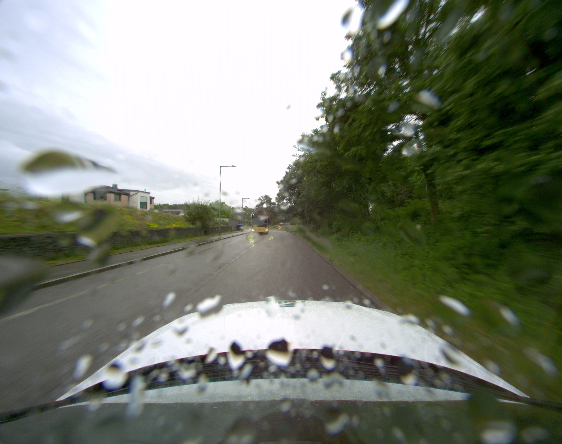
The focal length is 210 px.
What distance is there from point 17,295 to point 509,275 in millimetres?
10075

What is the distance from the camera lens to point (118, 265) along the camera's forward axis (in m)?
7.56

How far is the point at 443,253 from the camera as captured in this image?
5358mm

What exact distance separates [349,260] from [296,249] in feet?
16.2

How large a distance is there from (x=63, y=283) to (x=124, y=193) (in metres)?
33.4

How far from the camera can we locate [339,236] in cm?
1558

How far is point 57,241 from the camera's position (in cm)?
761

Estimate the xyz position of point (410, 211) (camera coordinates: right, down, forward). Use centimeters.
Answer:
(670, -49, 1122)

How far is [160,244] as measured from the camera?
13.1m

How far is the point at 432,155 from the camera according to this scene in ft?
16.1

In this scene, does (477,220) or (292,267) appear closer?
(477,220)

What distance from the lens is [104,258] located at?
8431mm

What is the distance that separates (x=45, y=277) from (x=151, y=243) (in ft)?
24.6

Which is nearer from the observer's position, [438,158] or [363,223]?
[438,158]

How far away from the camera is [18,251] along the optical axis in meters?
6.47

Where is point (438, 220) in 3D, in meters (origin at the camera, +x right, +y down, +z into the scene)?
(6.31, -0.03, 8.65)

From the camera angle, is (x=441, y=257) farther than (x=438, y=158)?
Yes

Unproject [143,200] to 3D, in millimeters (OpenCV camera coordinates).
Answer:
(-23779, -3339, 35268)

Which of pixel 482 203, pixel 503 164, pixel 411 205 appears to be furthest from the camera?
pixel 411 205

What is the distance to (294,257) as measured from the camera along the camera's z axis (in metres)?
9.18

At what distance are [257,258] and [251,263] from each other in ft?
4.03

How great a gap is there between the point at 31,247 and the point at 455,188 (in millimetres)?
11743

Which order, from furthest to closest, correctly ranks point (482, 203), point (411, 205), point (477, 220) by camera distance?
1. point (411, 205)
2. point (477, 220)
3. point (482, 203)
